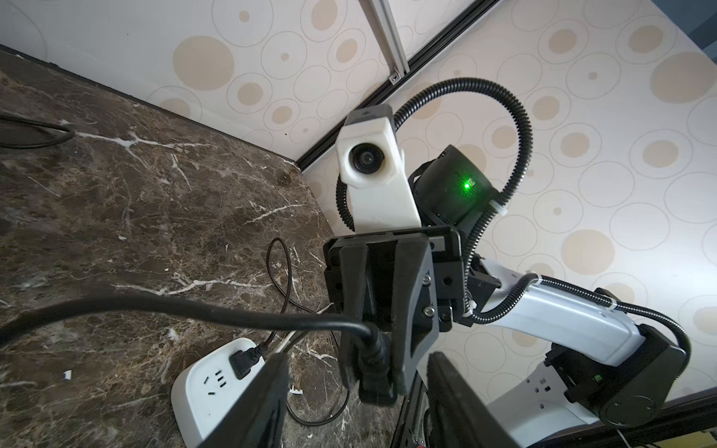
Is the white power strip on the left-hand side of the gripper? True or false? true
For the gripper to line itself up with the black plug, does it need to move left or right? left
